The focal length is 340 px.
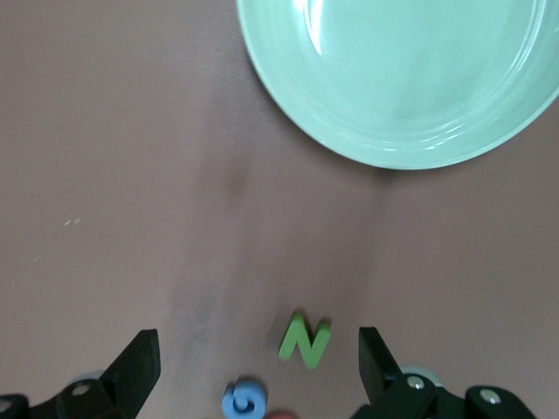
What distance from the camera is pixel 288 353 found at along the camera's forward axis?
0.797ft

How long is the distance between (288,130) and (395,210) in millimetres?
89

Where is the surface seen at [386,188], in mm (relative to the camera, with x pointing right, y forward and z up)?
(70, 225, 15)

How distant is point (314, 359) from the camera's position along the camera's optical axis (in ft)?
0.800

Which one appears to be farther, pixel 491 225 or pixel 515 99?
pixel 491 225

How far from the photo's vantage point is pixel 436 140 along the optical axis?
0.208 metres

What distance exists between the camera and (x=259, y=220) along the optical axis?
0.229 metres

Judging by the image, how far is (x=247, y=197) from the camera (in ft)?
0.743

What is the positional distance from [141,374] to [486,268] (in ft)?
0.745

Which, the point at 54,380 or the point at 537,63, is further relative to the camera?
the point at 54,380

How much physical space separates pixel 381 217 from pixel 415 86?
0.086 meters

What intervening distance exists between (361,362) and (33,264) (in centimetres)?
22.9

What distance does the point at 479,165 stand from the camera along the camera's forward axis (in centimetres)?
22.3

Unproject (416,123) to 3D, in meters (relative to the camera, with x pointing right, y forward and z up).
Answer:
(0.084, 0.211, 0.055)

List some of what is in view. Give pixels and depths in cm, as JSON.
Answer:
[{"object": "green plate", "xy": [393, 78], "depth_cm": 20.9}, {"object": "blue letter", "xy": [245, 398], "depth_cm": 24.8}]

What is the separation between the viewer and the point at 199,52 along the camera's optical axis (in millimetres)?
210

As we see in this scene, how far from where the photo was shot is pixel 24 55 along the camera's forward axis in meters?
0.209
